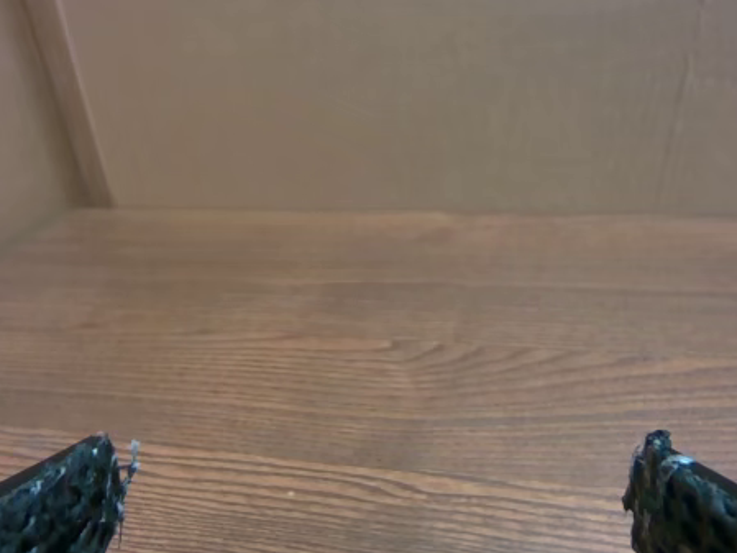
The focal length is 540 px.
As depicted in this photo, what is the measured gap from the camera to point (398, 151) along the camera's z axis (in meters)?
0.599

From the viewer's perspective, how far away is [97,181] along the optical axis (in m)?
0.702

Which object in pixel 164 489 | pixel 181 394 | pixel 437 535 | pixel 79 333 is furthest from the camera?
pixel 79 333

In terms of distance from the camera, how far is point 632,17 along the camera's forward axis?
0.489 metres

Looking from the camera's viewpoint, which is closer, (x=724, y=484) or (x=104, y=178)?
(x=724, y=484)

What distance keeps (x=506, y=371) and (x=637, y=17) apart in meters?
0.365

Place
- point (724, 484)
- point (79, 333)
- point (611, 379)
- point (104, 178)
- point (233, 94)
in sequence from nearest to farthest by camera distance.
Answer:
1. point (724, 484)
2. point (611, 379)
3. point (79, 333)
4. point (233, 94)
5. point (104, 178)

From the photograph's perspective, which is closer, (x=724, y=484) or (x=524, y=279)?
(x=724, y=484)

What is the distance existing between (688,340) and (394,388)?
8.61 inches

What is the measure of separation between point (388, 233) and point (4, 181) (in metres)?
0.458

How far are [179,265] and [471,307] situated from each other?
305 millimetres

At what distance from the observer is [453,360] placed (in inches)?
15.17

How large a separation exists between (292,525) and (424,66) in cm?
45.1

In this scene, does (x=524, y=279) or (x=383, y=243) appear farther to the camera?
(x=383, y=243)

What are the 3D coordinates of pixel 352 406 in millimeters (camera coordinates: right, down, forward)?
(-11, 86, 352)

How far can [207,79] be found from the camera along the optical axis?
0.603 metres

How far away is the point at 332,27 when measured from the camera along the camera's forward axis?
0.548 m

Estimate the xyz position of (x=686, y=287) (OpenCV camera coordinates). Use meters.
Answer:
(0.268, 0.010, 0.438)

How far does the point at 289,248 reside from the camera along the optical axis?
565 millimetres

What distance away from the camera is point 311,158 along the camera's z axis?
0.623 m

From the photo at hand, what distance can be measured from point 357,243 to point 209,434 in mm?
275

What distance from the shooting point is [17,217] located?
65.4cm

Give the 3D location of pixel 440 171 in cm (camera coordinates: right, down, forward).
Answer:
(8.2, -11.8, 59.9)
